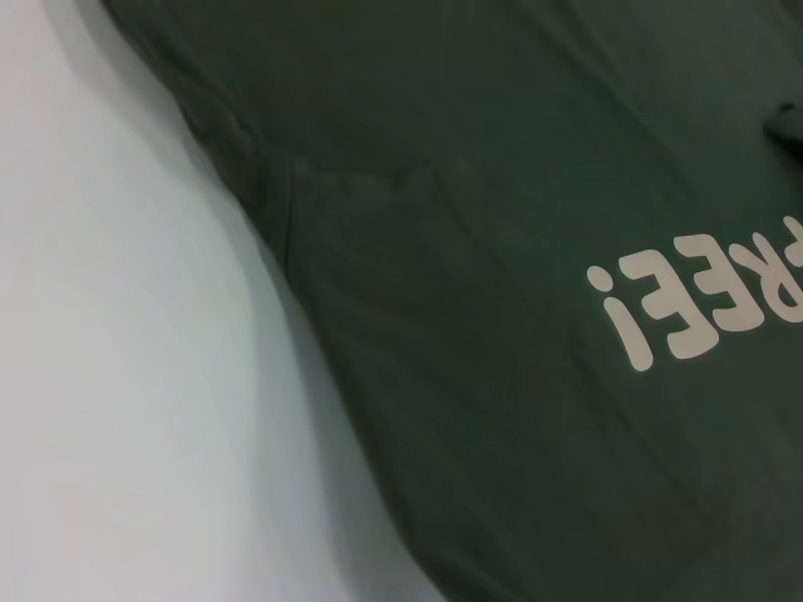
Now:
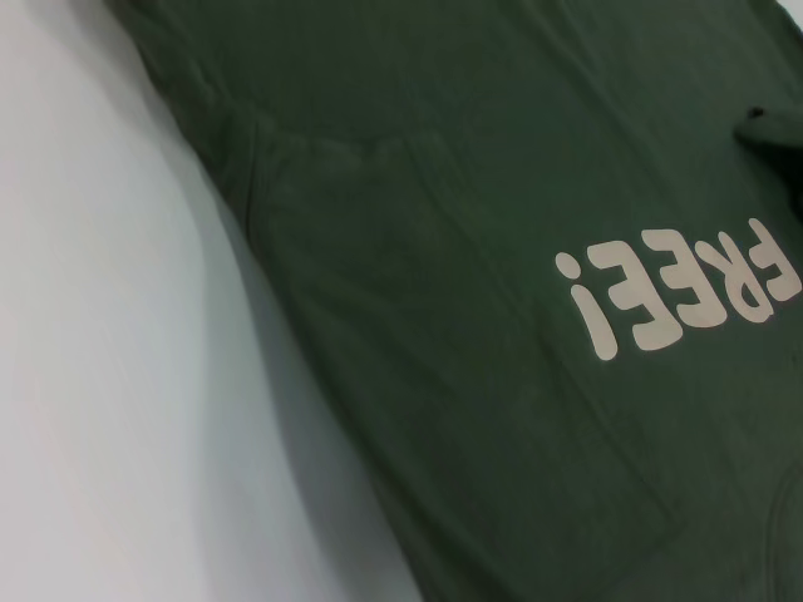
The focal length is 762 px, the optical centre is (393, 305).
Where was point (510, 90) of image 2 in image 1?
[534, 109]
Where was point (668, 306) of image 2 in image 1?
[703, 312]
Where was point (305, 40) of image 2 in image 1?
[333, 79]
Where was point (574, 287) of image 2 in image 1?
[606, 300]
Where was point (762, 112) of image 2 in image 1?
[792, 106]
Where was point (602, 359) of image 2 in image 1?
[638, 370]
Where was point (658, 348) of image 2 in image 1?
[694, 355]
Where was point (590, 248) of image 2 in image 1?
[622, 260]
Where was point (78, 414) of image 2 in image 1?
[142, 456]
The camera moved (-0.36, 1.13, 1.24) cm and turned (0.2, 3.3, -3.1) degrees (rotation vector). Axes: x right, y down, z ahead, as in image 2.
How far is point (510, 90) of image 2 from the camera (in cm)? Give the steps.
Same point in image 1: (534, 109)
Lens distortion: small
Without the rotation = (534, 109) rotated by (-0.2, -3.3, 3.1) degrees = (499, 120)
Shift in y = 120 - 90 = 30 px
Pixels from centre = 120 - 305 = -185 px
Depth = (focal length × move down - pixels from centre × move ahead) / shift = (762 × 1.13 - (-185) × 1.24) / 30 = (861.06 - (-229.4)) / 30 = 1090.46 / 30 = 36.3 cm
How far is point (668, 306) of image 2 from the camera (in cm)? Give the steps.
Same point in image 1: (703, 312)
Lens distortion: small
Without the rotation = (703, 312) rotated by (-0.2, -3.3, 3.1) degrees = (652, 330)
Shift in y = 330 - 306 = 24 px
Pixels from centre = 330 - 305 = 25 px
Depth = (focal length × move down - pixels from centre × move ahead) / shift = (762 × 1.13 - 25 × 1.24) / 24 = (861.06 - 31) / 24 = 830.06 / 24 = 34.6 cm
